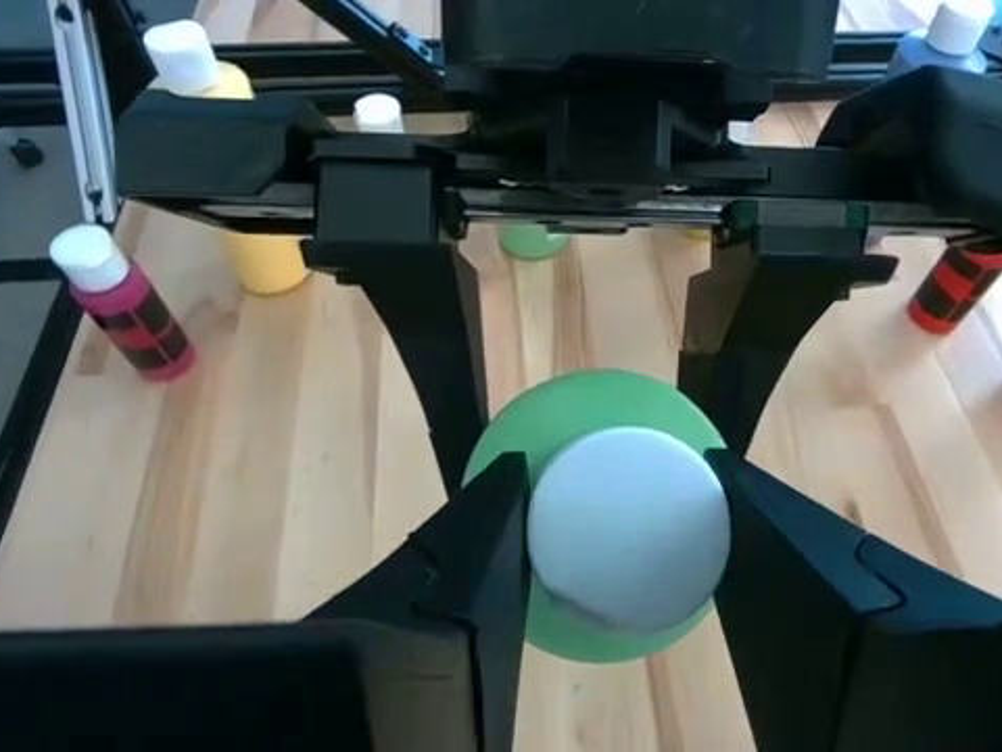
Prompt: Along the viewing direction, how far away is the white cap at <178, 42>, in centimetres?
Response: 31.5 cm

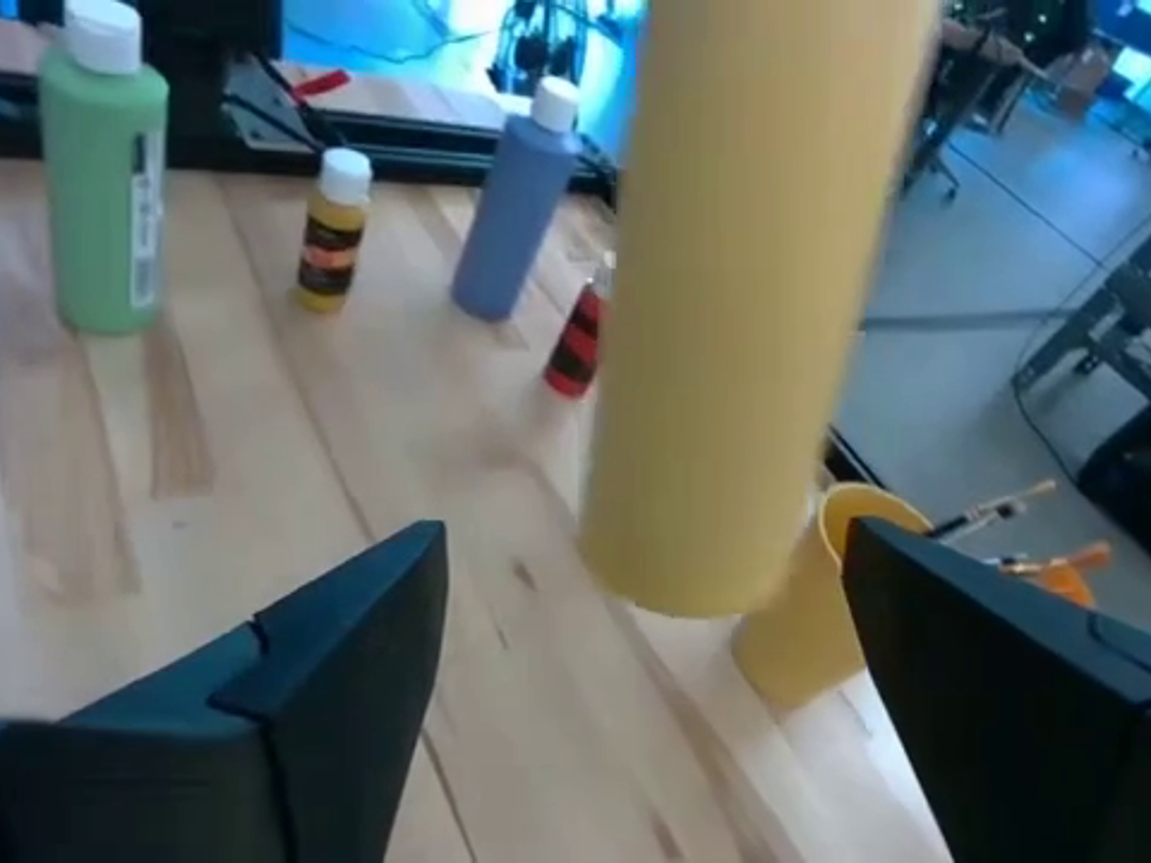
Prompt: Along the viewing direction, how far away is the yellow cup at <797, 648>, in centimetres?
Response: 38.7 cm

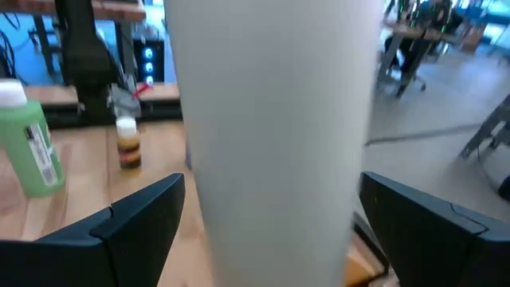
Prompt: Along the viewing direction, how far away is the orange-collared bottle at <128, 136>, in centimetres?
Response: 39.2 cm

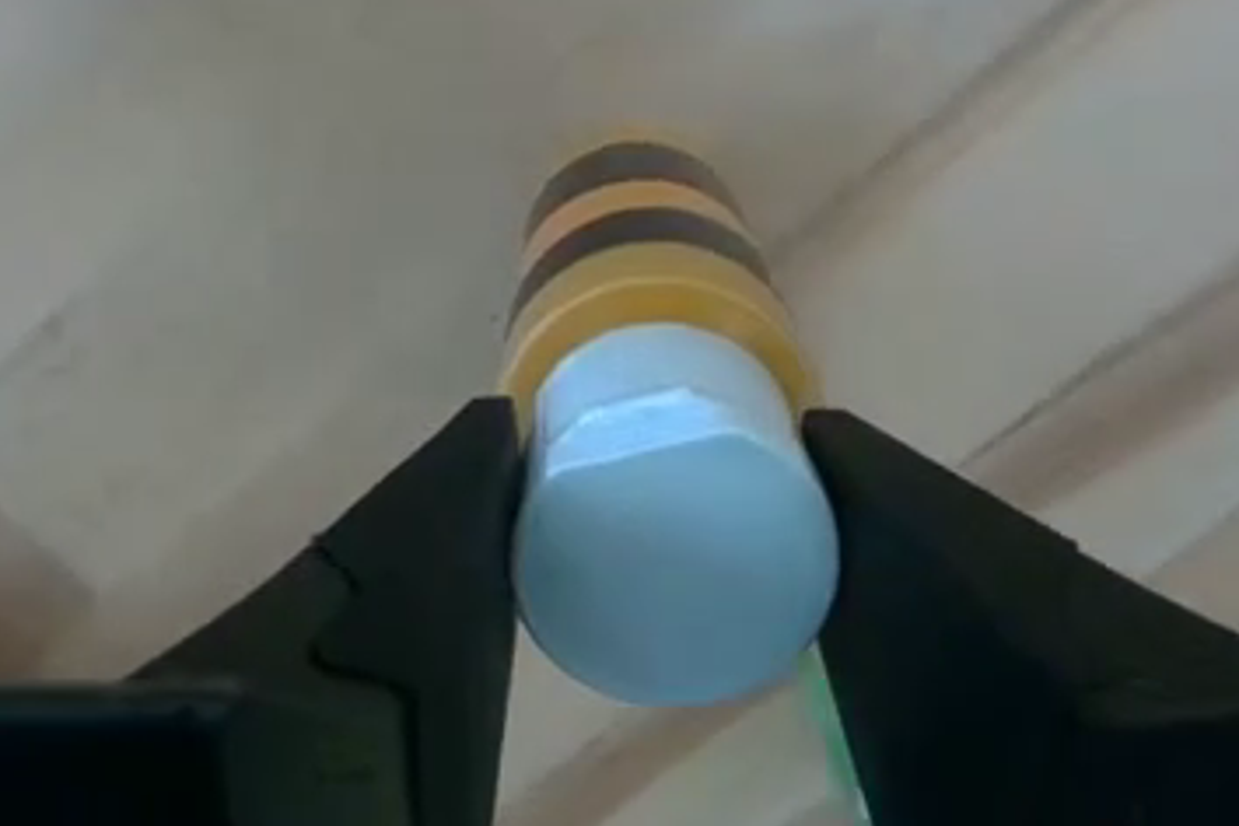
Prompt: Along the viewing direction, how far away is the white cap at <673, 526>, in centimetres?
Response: 8.9 cm

